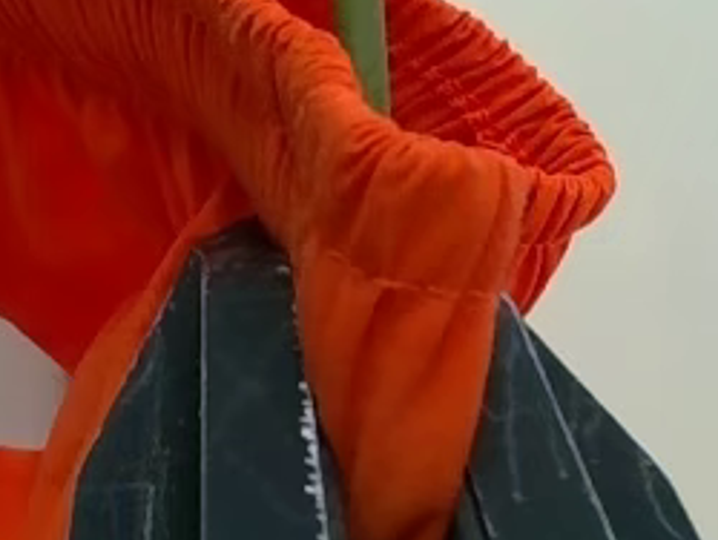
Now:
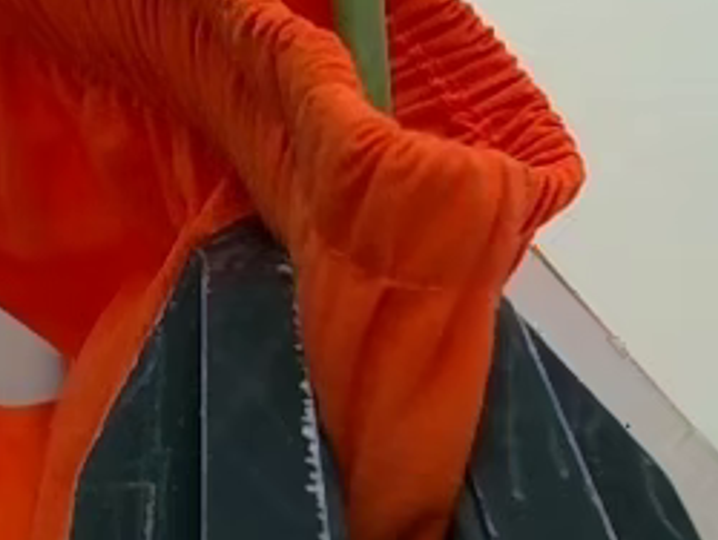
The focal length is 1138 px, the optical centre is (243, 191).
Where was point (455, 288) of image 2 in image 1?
on the gripper
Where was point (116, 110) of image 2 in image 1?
moved
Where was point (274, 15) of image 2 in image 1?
on the gripper
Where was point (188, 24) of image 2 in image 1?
on the gripper
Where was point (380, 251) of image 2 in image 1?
on the gripper
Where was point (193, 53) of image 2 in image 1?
on the gripper
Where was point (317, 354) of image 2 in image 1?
on the gripper
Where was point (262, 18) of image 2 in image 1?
on the gripper
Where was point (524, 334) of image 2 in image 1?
on the gripper
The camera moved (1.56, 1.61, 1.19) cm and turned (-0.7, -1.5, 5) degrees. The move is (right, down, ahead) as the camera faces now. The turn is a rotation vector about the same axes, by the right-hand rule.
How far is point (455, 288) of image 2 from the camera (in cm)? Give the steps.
In image 1: it moves with the camera, so can't triangulate
Depth: about 6.7 cm
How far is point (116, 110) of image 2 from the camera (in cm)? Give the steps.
In image 1: it moved, so can't triangulate
Depth: about 12.2 cm
